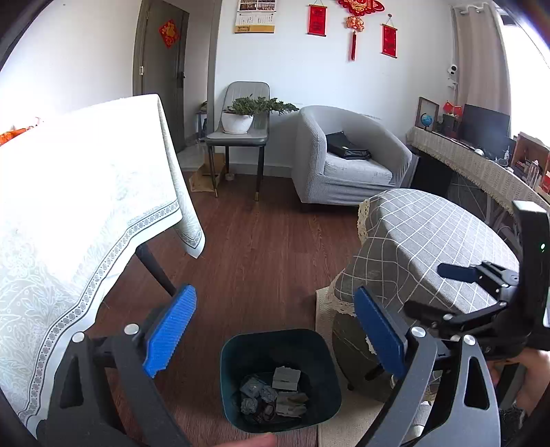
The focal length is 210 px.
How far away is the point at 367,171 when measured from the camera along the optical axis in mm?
1149

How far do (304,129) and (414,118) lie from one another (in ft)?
3.942

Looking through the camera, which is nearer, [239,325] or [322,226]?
[239,325]

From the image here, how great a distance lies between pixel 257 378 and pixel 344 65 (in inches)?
78.73

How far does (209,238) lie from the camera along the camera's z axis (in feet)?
3.617

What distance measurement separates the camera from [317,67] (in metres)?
1.289

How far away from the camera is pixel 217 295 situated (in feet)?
2.657

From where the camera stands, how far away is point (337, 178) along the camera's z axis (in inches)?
45.35

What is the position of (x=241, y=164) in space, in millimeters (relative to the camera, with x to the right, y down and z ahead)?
(-281, -559, 1803)

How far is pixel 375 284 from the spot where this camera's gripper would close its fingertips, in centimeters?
30.0

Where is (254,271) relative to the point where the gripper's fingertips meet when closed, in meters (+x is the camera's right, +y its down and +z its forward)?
(-0.085, 0.161, 0.802)

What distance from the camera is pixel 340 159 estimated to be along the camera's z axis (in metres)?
1.190

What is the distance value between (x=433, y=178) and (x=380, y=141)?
2.263 feet

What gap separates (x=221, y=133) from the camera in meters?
1.323

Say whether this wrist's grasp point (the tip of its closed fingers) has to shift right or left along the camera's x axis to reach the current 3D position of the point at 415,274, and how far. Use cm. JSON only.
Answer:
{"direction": "right", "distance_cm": 20.7}

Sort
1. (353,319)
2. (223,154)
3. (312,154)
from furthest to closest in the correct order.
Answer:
(223,154)
(312,154)
(353,319)

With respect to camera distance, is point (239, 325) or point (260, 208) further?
point (260, 208)

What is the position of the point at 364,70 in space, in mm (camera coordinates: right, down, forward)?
(747, -1285, 1244)

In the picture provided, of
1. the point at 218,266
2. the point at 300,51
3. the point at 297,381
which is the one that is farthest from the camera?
the point at 300,51

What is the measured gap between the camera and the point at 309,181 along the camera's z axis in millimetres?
1170

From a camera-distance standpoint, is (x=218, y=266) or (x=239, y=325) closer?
(x=239, y=325)

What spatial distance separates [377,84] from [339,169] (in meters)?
1.006

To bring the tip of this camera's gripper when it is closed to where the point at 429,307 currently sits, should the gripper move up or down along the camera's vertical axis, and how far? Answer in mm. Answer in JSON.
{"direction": "down", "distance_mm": 33}

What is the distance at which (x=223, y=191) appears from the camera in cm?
156.5

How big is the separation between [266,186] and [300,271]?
0.913 meters

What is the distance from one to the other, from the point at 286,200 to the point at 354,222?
0.503 meters

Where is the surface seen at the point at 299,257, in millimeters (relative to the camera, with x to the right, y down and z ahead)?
(127, 145, 1026)
